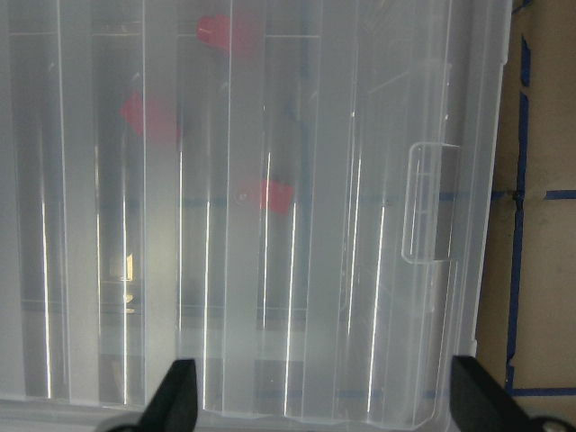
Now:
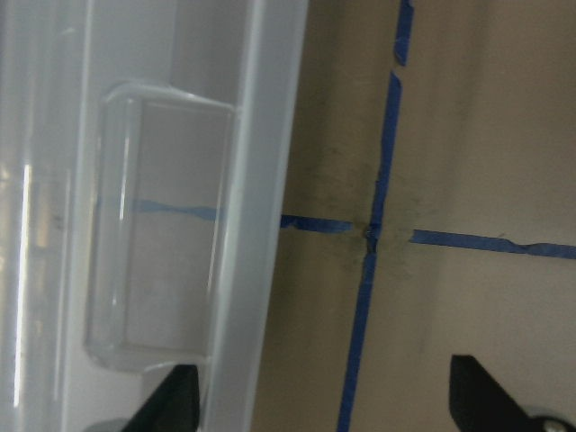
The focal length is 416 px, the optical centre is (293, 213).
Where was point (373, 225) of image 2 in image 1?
[518, 191]
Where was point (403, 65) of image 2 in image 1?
[528, 85]
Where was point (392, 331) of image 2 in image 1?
[539, 260]
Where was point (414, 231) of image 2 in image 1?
[547, 192]
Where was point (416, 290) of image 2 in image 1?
[552, 230]
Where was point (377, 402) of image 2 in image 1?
[534, 311]
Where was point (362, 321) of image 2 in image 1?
[518, 256]
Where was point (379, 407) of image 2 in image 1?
[535, 314]
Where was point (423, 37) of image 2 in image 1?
[538, 67]
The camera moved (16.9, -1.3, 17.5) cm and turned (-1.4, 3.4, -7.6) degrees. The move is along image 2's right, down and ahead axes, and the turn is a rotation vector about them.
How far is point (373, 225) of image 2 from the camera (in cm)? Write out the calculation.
Same point in image 1: (518, 191)
Lens distortion: small
Corrected for the turn = (518, 191) rotated by (1.4, -3.4, 7.6) degrees = (489, 209)
Parallax in x = 489 - 373 = 116 px
Pixels from centre = 489 - 293 = 196 px
Depth = (focal length * move right - pixels from centre * move ahead) / parallax = (416 * 16.9 - 196 * 17.5) / 116 = (7030.4 - 3430) / 116 = 3600.4 / 116 = 31.0 cm
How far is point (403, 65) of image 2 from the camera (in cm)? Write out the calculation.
Same point in image 1: (528, 85)
Lens distortion: small
Corrected for the turn = (528, 85) rotated by (1.4, -3.4, 7.6) degrees = (513, 108)
Parallax in x = 513 - 403 = 110 px
Pixels from centre = 513 - 293 = 220 px
Depth = (focal length * move right - pixels from centre * move ahead) / parallax = (416 * 16.9 - 220 * 17.5) / 110 = (7030.4 - 3850) / 110 = 3180.4 / 110 = 28.9 cm
